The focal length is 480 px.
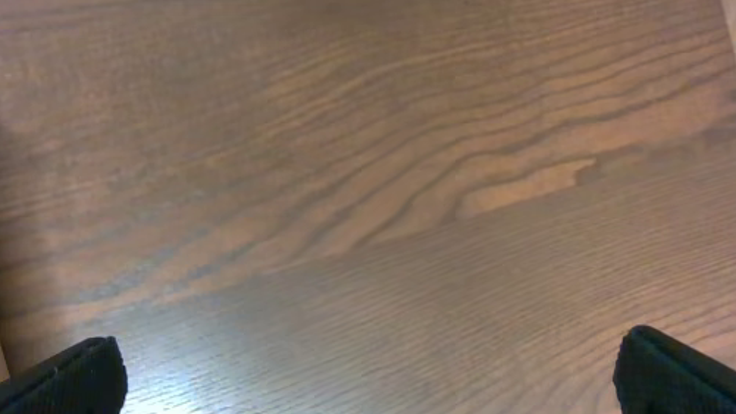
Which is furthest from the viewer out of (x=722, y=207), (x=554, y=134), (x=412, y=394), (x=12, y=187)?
(x=722, y=207)

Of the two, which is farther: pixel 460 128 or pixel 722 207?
pixel 722 207

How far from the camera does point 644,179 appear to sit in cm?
38.9

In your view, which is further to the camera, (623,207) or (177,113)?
(623,207)

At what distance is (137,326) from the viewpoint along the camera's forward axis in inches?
12.11

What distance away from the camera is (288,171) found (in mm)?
329

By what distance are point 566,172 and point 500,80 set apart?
8.9 cm

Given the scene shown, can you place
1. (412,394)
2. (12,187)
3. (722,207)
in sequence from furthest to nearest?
(722,207)
(412,394)
(12,187)

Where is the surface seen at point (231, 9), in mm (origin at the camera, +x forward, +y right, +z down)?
(321, -94, -136)

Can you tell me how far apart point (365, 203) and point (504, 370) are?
0.541 ft

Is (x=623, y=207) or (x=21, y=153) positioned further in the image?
(x=623, y=207)

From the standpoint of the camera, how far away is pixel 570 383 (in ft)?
1.225

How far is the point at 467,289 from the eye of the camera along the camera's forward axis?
0.356m

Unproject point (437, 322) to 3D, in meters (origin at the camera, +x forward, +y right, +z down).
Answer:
(0.351, 0.050, 0.084)

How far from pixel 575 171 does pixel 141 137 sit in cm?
31.9

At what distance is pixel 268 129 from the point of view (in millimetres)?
326

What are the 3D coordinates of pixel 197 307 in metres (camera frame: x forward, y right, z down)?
(0.316, -0.114, 0.067)

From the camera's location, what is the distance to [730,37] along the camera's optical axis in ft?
1.340

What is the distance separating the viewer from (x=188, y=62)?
31.5 cm

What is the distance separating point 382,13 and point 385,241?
165 millimetres

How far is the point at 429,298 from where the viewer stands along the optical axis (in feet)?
1.148

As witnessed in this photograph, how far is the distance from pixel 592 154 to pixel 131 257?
34.8 cm

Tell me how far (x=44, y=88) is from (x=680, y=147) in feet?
1.566
